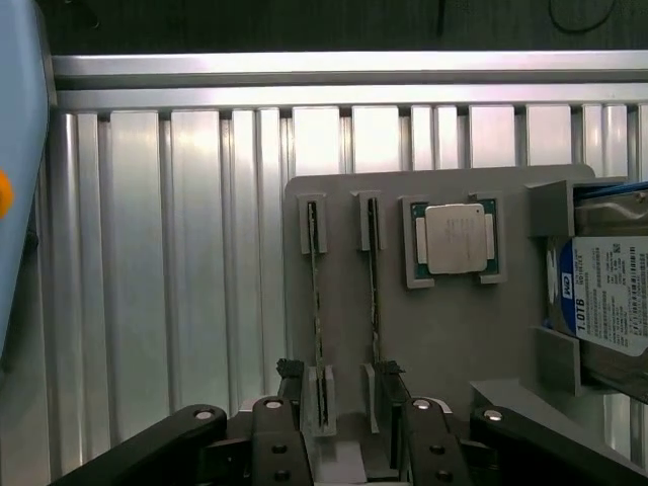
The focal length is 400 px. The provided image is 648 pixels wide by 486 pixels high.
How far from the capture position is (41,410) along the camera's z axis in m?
0.260

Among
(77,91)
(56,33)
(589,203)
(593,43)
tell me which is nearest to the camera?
(589,203)

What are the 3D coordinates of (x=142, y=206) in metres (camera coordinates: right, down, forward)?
(-0.119, -0.027, 0.261)

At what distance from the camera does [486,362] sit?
0.866 ft

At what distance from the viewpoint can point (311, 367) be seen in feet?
0.853

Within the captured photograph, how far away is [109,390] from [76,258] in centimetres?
9.0

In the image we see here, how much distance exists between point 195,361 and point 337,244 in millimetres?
122

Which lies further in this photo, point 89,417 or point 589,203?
point 89,417

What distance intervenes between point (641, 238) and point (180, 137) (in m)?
0.264

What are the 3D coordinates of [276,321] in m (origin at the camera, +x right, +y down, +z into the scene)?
(-0.031, 0.049, 0.266)

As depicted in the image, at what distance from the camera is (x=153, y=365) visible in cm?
26.2

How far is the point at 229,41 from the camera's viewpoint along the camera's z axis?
1088 mm

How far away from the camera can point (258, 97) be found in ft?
0.863

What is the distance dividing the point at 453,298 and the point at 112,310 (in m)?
0.224

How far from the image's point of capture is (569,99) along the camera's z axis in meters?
0.271

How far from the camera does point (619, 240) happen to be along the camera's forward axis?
19.7 cm

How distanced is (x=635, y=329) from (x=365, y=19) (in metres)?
1.140

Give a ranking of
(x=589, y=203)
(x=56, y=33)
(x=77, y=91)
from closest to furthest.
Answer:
(x=589, y=203) < (x=77, y=91) < (x=56, y=33)

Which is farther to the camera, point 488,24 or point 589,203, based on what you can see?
point 488,24

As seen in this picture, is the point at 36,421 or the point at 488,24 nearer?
the point at 36,421

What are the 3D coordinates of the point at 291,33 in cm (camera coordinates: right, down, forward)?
(-8.9, -59.2, 109.6)

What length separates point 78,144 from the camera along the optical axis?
259 mm
